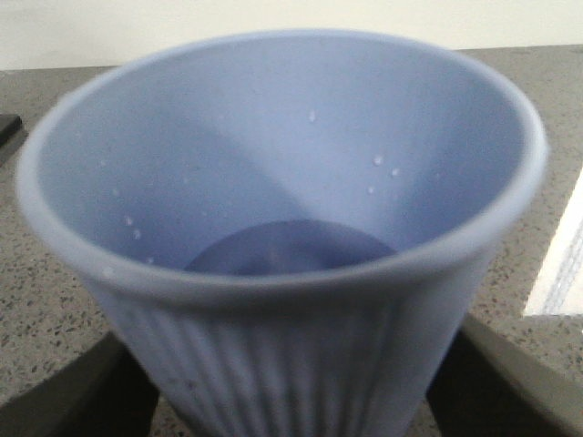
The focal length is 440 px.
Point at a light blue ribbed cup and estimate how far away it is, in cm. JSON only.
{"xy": [283, 228], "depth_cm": 12.3}
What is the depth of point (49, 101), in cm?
34.0
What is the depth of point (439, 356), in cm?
7.6
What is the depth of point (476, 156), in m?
0.08
